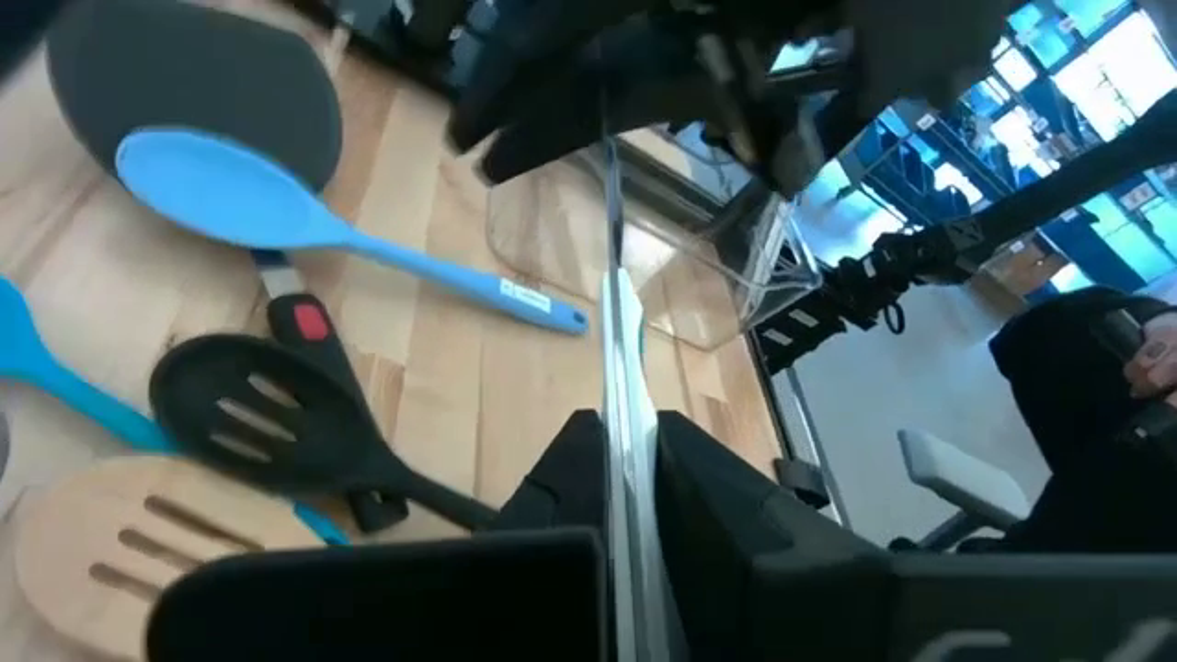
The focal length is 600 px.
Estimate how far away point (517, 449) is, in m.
0.334
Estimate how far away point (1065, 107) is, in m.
3.851
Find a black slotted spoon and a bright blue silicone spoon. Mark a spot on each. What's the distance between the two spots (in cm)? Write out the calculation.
Black slotted spoon: pixel (254, 412), depth ≈ 23.8 cm
Bright blue silicone spoon: pixel (194, 175), depth ≈ 27.7 cm
Offset in the image plane ≈ 11.8 cm
Depth offset = 27.7 - 23.8 = 3.9 cm
Straight-line distance = sqrt(offset in the image plane^2 + depth offset^2) = sqrt(11.8^2 + 3.9^2) = 12.4 cm
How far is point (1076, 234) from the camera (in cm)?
446.3
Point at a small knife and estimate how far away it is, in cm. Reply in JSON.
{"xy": [300, 324], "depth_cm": 27.3}
